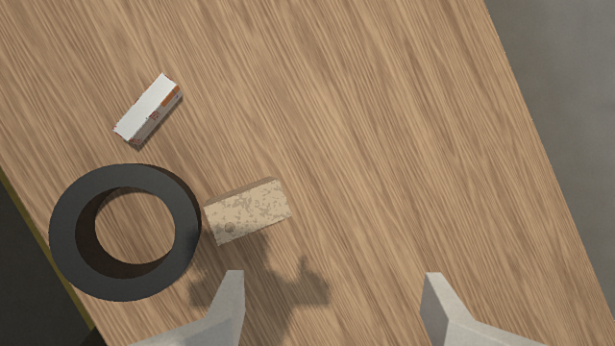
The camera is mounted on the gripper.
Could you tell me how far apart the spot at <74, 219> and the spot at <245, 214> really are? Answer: 0.135 metres.
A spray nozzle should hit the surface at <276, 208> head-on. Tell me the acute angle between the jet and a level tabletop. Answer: 90°.
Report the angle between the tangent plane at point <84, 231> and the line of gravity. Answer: 0°.
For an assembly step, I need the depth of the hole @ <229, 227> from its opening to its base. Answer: 0.003 metres.
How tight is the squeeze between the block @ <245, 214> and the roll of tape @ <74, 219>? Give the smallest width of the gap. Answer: 0.008 metres.
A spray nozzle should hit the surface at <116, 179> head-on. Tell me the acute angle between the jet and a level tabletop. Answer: 90°.
